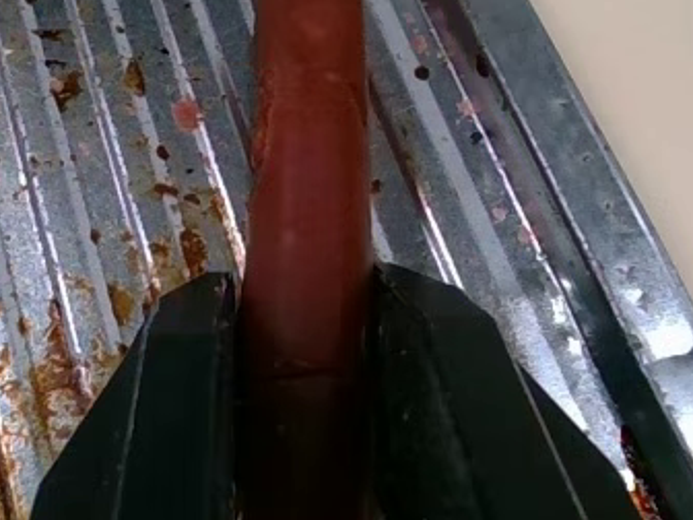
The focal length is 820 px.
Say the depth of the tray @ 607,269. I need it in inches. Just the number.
4.2
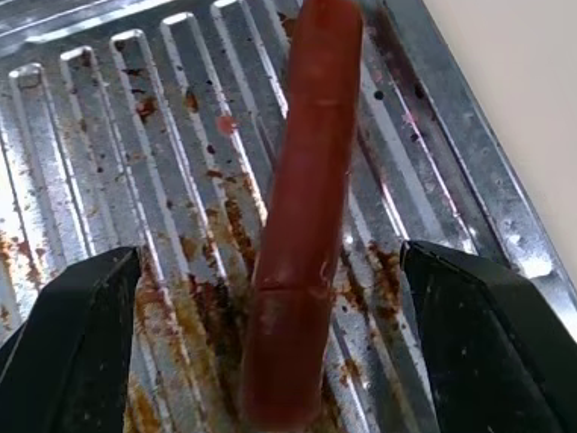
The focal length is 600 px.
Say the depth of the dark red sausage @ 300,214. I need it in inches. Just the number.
4.5
